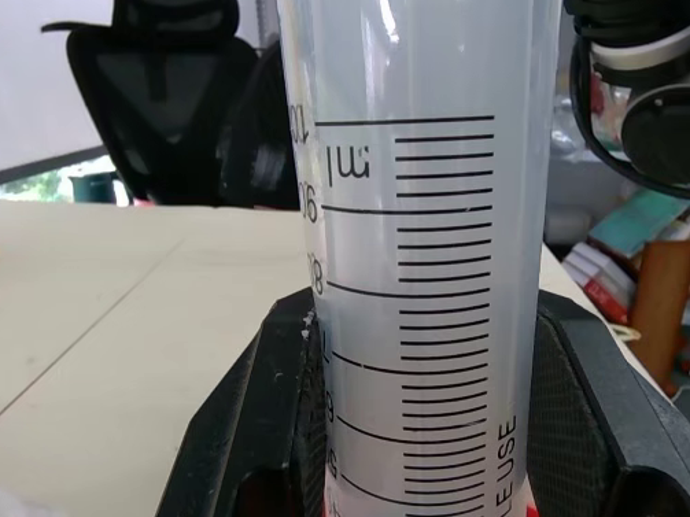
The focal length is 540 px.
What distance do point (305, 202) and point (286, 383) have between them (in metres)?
0.025

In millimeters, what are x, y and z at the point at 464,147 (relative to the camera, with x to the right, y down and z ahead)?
(14, -13, 63)

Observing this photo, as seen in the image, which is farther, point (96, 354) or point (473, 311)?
point (96, 354)

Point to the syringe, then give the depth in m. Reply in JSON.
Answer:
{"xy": [425, 274], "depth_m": 0.068}

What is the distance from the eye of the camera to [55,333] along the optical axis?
1.252 ft

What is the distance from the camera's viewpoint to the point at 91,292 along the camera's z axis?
0.447 meters

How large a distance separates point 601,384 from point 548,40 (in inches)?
1.68

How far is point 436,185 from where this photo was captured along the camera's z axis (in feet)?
0.211

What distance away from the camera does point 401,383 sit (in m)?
0.073

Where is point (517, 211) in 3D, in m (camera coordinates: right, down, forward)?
(0.022, -0.006, 0.067)

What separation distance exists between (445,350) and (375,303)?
11 millimetres

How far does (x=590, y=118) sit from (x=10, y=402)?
14.23 inches

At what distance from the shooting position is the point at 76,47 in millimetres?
947

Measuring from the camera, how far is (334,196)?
0.070 metres

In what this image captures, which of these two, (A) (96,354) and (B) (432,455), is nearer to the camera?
(B) (432,455)

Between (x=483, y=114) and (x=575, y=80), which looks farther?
(x=575, y=80)

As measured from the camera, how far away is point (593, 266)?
4.562 feet

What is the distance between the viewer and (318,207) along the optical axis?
0.073 m
